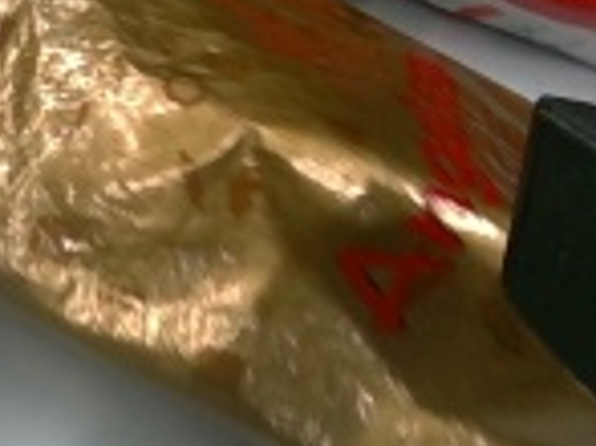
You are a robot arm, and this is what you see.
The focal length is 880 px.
Question: Where along the depth axis is the point at (168, 281), counting from the camera?
Answer: Along the camera's viewing axis, the point at (168, 281) is 4.2 inches out.

Question: How far is the point at (330, 66) from where the picture was taken?
Answer: From the viewpoint of this photo, the point at (330, 66) is 4.7 inches away.

Question: For this image, determine the depth of the point at (127, 233).
Answer: Along the camera's viewing axis, the point at (127, 233) is 4.1 inches out.

Question: Estimate the true distance between the point at (127, 233) and the point at (168, 281).
Answer: The estimated distance from the point at (168, 281) to the point at (127, 233) is 0.3 inches.

Question: distance from camera to the point at (342, 26)?
Answer: The point at (342, 26) is at a depth of 5.3 inches.

Question: Straight-line distance, the point at (342, 26) to the point at (330, 66)?
Answer: The distance from the point at (342, 26) to the point at (330, 66) is 0.8 inches.

Question: quick check: the point at (83, 387) or the point at (585, 200) closer to cam?
Answer: Comparing the point at (83, 387) with the point at (585, 200), the nearer to the camera is the point at (585, 200).

